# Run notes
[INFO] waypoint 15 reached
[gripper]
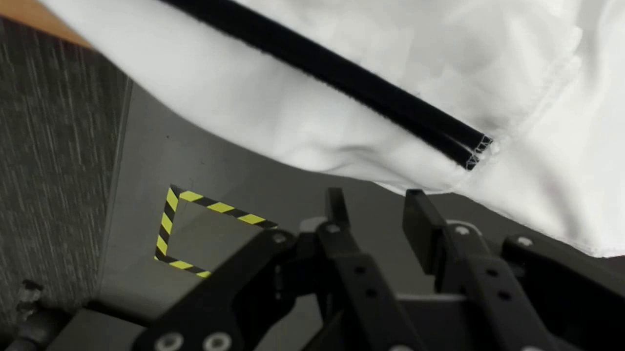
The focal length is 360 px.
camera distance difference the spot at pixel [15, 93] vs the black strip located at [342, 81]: 1217 millimeters.
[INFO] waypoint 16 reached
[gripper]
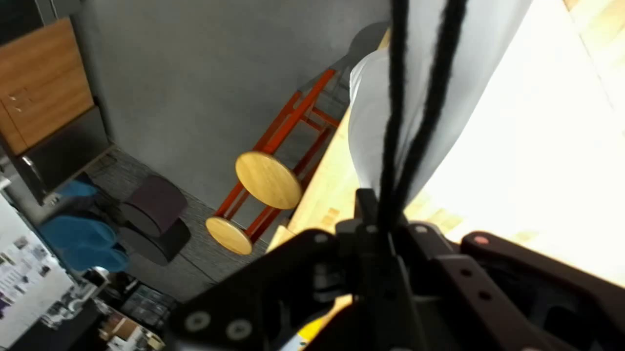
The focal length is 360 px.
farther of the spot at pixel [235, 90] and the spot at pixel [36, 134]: The spot at pixel [36, 134].
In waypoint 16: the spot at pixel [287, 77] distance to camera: 2073 millimeters.
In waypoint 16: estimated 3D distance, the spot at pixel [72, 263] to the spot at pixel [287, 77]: 4357 millimeters.
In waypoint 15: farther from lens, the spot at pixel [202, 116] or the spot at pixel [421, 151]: The spot at pixel [421, 151].
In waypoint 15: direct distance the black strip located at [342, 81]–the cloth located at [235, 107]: 65 millimeters.
